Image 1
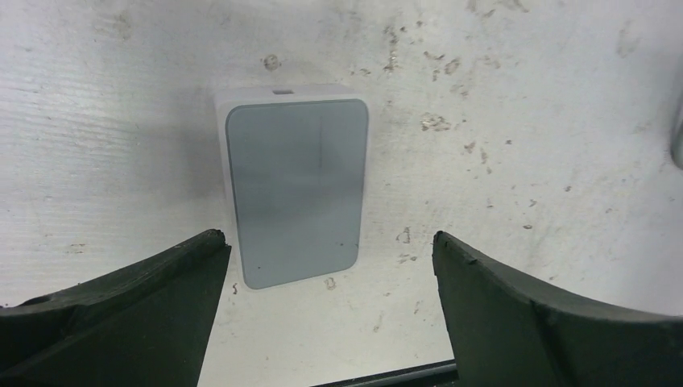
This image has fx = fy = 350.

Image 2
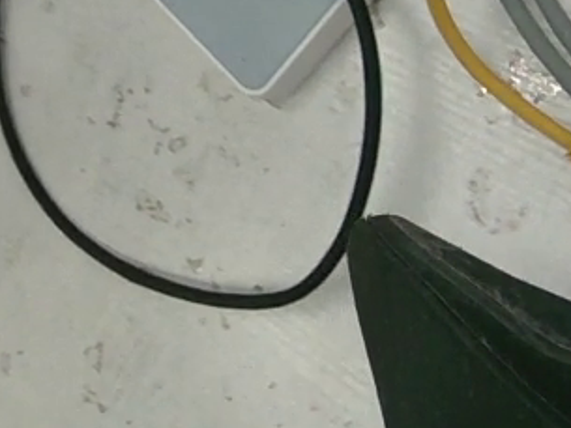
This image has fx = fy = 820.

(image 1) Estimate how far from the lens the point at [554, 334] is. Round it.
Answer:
That's 0.06 m.
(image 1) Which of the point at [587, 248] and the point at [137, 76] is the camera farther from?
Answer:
The point at [587, 248], by depth.
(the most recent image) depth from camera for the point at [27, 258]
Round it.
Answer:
Roughly 0.42 m.
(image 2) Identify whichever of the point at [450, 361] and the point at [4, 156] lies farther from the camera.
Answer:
The point at [4, 156] is farther.
